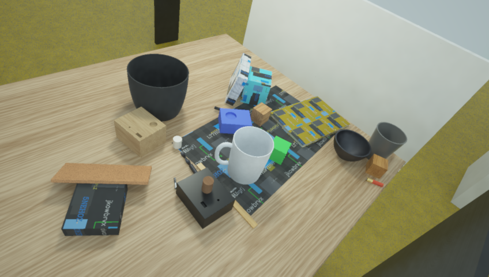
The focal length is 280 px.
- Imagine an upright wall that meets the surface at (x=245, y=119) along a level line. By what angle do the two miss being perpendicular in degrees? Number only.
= 0
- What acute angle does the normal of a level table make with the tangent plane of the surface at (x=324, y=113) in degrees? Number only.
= 90
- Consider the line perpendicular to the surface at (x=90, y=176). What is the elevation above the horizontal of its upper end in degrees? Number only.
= 64
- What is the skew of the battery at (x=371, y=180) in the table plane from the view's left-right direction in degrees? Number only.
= 19
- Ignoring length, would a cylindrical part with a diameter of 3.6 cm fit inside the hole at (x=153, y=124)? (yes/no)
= No
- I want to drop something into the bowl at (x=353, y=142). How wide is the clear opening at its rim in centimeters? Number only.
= 9.5
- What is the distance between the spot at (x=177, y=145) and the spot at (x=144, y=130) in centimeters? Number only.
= 8.5
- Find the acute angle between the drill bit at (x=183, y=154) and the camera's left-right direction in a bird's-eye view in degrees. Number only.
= 54
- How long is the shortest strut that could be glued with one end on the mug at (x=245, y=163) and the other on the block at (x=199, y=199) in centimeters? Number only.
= 3.0
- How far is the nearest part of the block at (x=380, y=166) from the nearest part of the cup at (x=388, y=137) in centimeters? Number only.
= 0.9
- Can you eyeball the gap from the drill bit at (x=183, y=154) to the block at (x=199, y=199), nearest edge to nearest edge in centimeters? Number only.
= 0.9
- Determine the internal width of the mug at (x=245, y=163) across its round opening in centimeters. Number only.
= 8.8
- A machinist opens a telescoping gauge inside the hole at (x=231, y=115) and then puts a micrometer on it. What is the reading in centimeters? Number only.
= 3.1
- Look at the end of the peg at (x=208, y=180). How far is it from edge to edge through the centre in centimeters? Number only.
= 2.2
